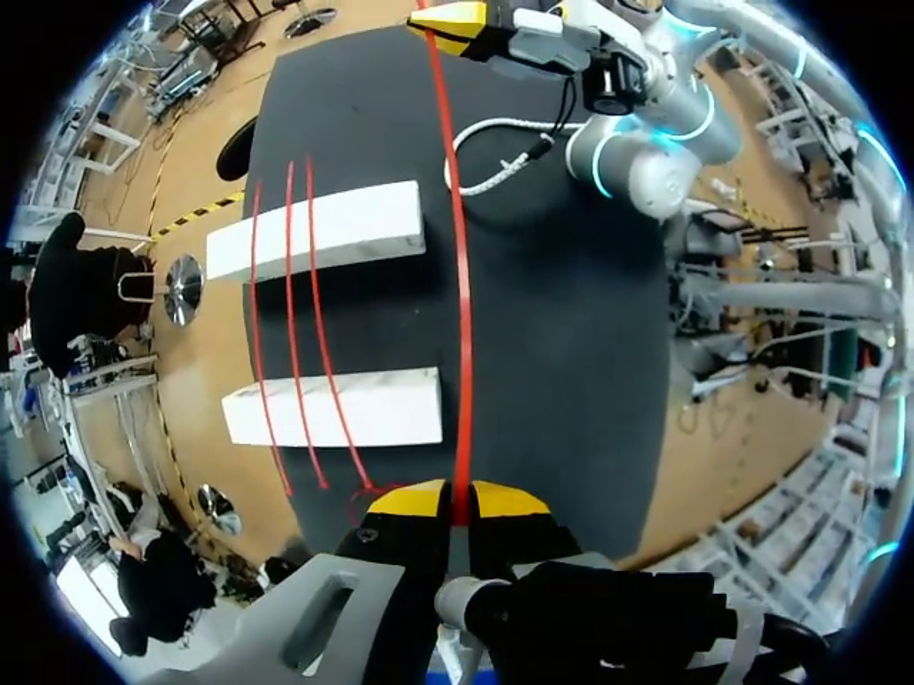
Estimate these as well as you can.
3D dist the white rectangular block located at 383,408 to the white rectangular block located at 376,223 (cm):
19.2
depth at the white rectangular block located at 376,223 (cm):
27.8
